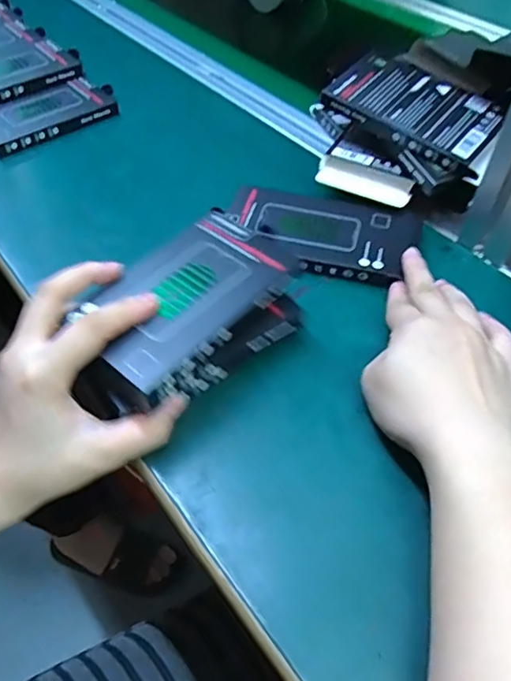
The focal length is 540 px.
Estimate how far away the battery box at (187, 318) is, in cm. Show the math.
Endpoints: (107, 364), (268, 239)
Actual size: about 12.4 cm
Size in pixels = sqrt((268 - 107)^2 + (364 - 239)^2) = 204 px
Depth = focal length * actual size / size in pixels = 540 * 12.4 / 204 = 32.8 cm
